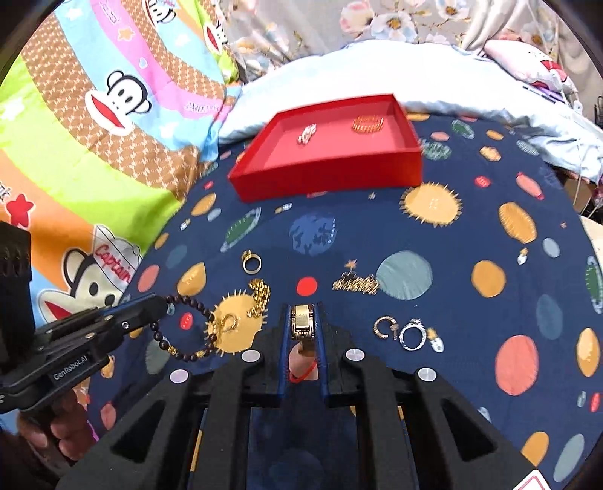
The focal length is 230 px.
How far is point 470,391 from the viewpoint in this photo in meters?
0.113

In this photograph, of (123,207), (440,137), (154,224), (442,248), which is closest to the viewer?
(442,248)

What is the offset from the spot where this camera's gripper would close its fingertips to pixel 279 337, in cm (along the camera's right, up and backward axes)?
(-1.1, 0.2, 3.8)

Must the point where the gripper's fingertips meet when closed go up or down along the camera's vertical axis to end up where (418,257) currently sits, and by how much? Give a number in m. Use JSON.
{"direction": "up", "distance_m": 0.033}

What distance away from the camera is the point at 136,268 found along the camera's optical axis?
0.330 metres

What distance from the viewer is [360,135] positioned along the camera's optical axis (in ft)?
1.152

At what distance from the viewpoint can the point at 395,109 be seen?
1.099ft

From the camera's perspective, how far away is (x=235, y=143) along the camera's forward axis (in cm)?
51.4

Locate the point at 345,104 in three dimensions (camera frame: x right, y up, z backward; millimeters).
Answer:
(81, 286, -377)

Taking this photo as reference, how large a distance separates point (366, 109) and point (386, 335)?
0.405m

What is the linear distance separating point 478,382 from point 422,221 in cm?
16.0

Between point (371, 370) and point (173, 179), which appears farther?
point (173, 179)

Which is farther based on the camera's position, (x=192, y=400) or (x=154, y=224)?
(x=154, y=224)

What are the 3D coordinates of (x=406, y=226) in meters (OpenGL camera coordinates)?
(0.103, 0.027, -0.215)

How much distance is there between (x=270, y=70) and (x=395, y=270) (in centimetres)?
128.0

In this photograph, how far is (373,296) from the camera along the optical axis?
186 millimetres

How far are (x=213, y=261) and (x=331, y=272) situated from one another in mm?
146

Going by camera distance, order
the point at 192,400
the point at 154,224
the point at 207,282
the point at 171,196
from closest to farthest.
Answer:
1. the point at 192,400
2. the point at 207,282
3. the point at 154,224
4. the point at 171,196

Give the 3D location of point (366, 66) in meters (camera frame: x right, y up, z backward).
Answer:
(0.221, 0.647, -0.590)

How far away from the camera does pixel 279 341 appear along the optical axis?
8.8cm

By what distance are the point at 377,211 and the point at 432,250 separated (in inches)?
2.88

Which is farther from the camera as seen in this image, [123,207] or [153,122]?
[153,122]

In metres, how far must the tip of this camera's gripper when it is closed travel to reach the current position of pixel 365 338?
0.067

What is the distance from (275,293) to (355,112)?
1.228ft

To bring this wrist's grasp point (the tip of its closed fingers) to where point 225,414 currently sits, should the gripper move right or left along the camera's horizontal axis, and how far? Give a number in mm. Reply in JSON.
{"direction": "left", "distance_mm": 23}

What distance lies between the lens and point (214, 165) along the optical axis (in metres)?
0.471

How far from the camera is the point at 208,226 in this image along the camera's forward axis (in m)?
0.318
